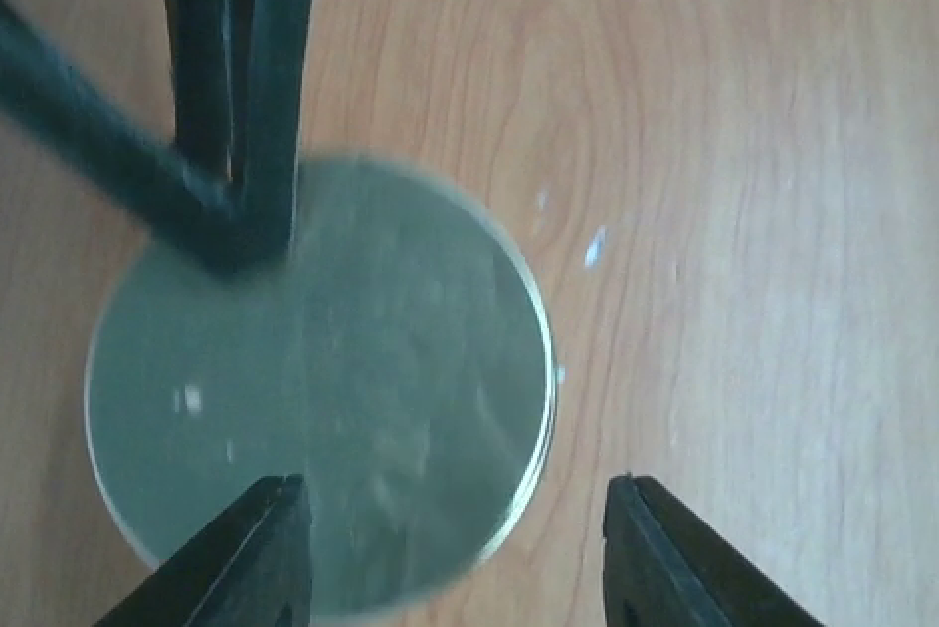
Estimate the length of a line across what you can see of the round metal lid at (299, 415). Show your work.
Actual size ≈ 8.1 cm
Edges: (116, 517), (534, 286)
Size in the image = √((534 − 116)² + (517 − 286)²) = 478 px
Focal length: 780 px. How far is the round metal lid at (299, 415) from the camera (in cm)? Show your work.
Distance from the camera = focal length × actual size / size in the image = 780 × 8.1 / 478 = 13.2 cm
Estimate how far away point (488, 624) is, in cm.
18.6
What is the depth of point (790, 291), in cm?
20.5
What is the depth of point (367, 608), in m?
0.127
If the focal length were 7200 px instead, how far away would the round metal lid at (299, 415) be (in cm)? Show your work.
Distance from the camera = focal length × actual size / size in the image = 7200 × 8.1 / 478 = 122.0 cm
